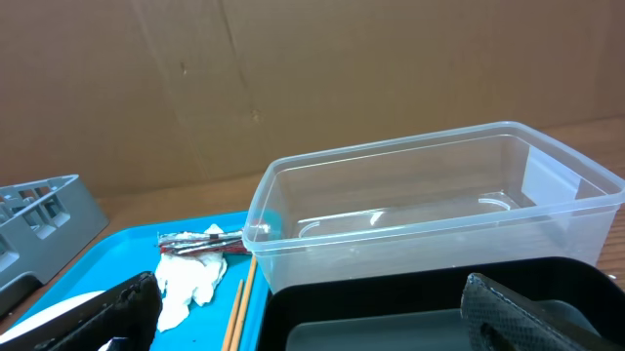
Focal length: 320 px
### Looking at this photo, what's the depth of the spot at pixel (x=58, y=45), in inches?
Approximately 22.1 inches.

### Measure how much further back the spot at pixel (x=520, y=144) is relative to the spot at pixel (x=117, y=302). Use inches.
Approximately 11.5 inches.

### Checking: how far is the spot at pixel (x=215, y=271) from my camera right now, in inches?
Approximately 14.6 inches.

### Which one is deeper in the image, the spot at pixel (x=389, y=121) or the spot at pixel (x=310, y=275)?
The spot at pixel (x=389, y=121).

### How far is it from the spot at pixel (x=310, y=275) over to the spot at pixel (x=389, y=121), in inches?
Approximately 15.2 inches.

